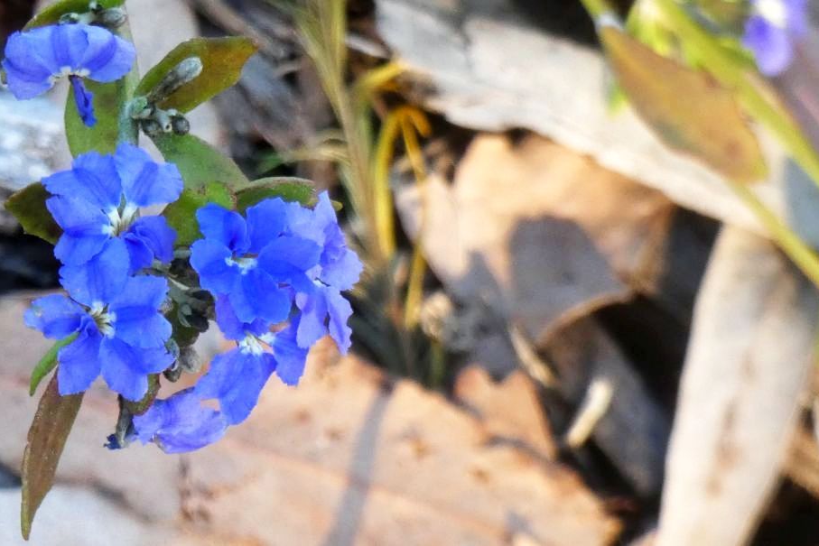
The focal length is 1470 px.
At its longest, the hairy leaf at [44, 448] measures roughly 2 centimetres.
